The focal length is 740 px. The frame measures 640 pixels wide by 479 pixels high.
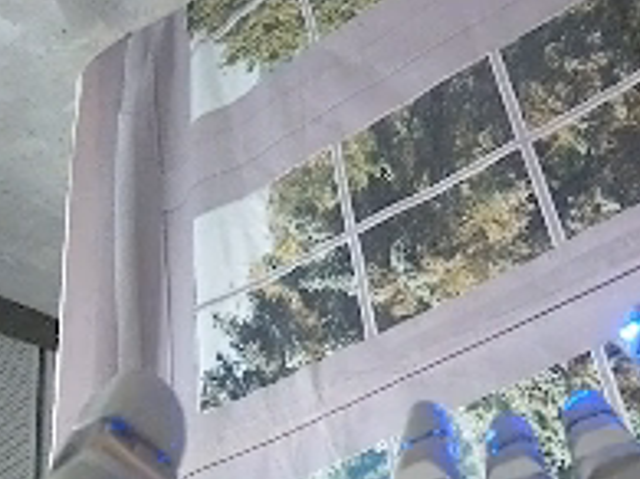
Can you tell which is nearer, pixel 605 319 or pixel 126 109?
pixel 605 319

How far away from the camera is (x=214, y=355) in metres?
0.80

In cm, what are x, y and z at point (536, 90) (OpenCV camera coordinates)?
(21.6, -13.5, 71.1)

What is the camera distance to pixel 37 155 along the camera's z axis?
55.82 inches

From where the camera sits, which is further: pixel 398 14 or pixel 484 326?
pixel 398 14

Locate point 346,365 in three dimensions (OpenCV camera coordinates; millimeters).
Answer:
(29, 111, 699)

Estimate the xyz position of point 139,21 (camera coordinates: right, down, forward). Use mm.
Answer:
(-246, -288, 1197)

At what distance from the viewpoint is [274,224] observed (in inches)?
32.92

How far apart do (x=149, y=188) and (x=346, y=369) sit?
396 mm

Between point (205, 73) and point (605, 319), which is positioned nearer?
point (605, 319)

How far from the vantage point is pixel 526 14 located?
0.76m

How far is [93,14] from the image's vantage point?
120.0 centimetres

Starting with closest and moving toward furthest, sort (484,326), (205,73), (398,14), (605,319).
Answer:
(605,319)
(484,326)
(398,14)
(205,73)

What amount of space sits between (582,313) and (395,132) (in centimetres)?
29.5

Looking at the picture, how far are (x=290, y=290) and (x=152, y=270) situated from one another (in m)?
0.20

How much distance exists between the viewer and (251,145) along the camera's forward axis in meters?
0.92

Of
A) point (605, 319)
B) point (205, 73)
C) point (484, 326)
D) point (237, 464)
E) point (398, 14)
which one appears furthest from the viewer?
point (205, 73)

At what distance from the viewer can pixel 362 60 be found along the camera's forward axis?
869 mm

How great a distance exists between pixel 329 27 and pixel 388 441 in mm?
491

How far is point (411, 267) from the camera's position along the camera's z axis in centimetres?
70.7

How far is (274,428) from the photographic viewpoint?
712 mm

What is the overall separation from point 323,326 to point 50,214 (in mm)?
949

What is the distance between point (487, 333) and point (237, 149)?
41.7 cm
